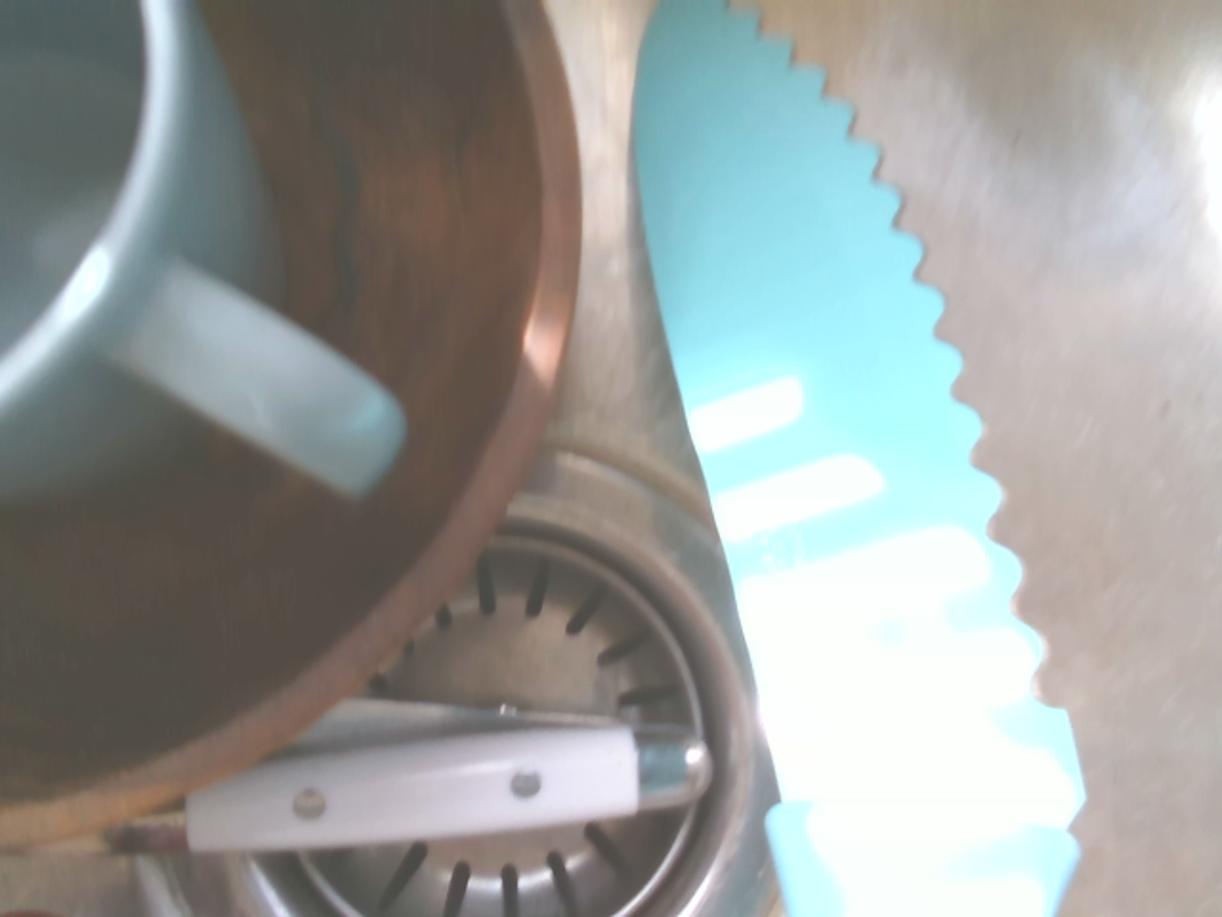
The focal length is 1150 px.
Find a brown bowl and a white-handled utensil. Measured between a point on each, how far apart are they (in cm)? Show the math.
Brown bowl: at (384, 344), depth ~ 19.9 cm
White-handled utensil: at (422, 784), depth ~ 19.2 cm
Offset across the image ~ 7.4 cm
Depth offset = 19.9 - 19.2 = 0.7 cm
Total distance = sqrt(offset across the image**2 + depth offset**2) = sqrt(7.4**2 + 0.7**2) = 7.4 cm
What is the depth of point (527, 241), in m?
0.167
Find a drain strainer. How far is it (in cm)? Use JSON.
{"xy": [575, 669], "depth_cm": 22.5}
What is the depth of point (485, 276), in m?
0.182
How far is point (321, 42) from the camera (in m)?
0.196
